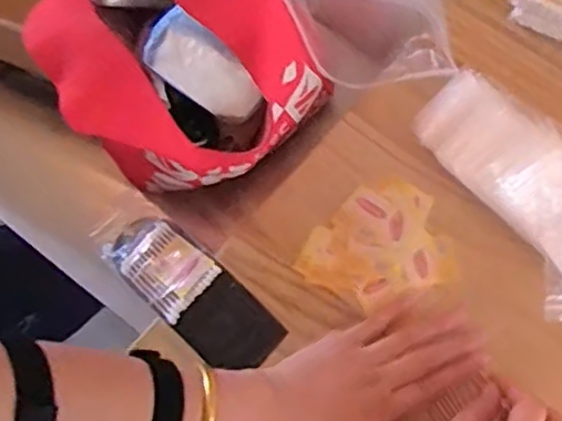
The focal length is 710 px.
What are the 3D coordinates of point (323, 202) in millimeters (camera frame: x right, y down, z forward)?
(36, -7, 606)

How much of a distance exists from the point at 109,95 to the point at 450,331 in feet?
1.012

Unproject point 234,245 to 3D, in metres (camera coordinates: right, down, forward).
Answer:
(-0.039, 0.029, 0.602)

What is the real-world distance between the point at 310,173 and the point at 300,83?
0.078 m

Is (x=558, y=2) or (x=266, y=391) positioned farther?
(x=558, y=2)

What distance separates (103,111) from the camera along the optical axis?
0.511 metres

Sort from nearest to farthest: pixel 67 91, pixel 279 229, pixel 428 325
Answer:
pixel 67 91 < pixel 428 325 < pixel 279 229

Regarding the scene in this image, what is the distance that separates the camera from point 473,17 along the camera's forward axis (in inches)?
25.40

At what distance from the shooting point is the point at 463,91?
587mm

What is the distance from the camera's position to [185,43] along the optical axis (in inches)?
20.55

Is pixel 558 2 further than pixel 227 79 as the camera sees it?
Yes

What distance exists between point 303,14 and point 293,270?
0.209 m

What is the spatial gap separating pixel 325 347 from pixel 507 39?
327mm

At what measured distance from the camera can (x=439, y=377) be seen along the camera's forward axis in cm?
53.5

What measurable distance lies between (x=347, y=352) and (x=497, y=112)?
0.728 feet

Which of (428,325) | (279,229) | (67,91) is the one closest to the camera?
(67,91)

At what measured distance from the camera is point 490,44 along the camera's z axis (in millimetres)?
640

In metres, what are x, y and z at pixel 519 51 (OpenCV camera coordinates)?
(0.216, -0.144, 0.637)

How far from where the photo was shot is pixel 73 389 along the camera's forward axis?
40.5cm

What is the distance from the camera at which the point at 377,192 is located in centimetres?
60.1

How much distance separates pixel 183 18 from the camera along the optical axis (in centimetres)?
52.0

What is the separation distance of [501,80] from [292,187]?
0.212 meters
